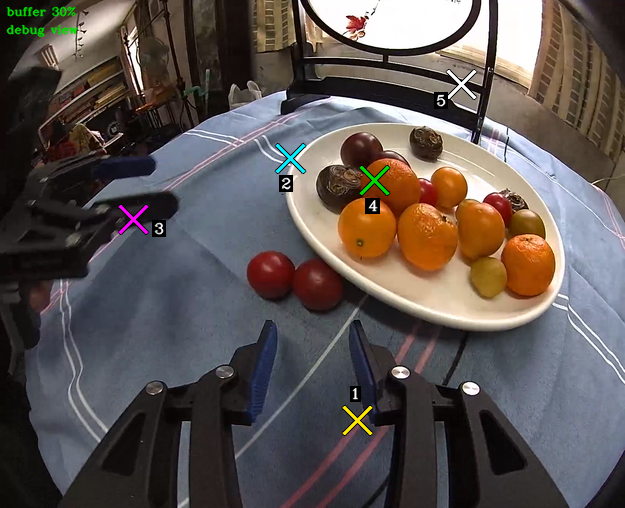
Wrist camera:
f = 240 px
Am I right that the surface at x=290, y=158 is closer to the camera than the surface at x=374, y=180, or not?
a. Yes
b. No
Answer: b
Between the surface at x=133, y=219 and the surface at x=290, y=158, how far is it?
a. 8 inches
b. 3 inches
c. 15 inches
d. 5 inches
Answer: a
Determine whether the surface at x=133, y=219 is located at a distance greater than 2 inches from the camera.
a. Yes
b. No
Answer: a
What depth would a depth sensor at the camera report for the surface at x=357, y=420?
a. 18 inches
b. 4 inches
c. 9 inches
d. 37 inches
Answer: b
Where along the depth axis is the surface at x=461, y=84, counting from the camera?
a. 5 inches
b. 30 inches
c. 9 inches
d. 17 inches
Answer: c
